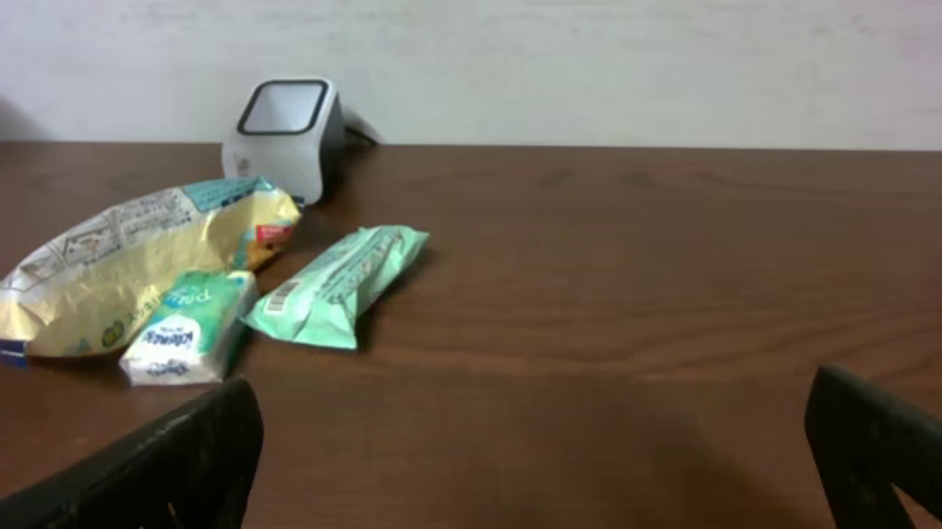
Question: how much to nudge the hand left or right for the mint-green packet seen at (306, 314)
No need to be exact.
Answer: left by 134 mm

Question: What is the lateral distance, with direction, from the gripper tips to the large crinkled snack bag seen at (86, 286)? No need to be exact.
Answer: left by 255 mm

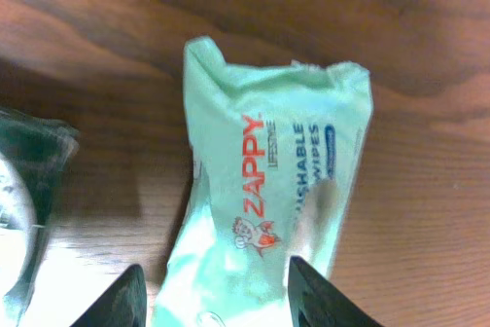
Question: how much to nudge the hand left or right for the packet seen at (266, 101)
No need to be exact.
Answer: right by 19 mm

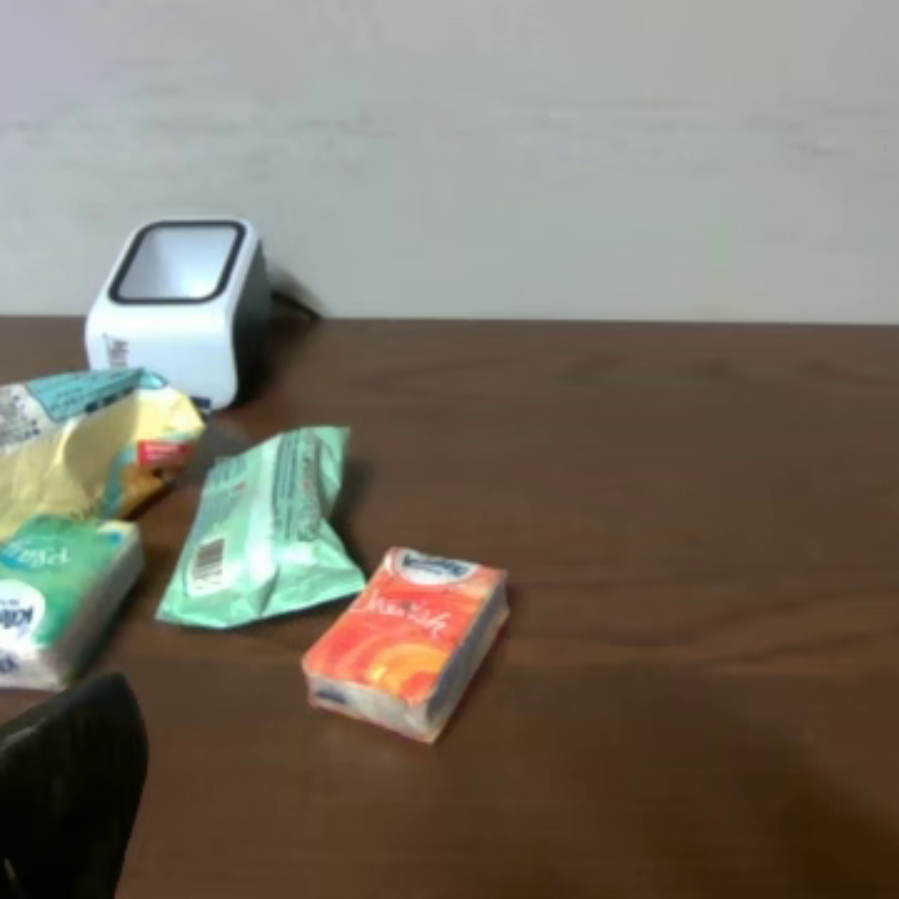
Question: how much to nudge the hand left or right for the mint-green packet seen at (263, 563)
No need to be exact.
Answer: left by 114 mm

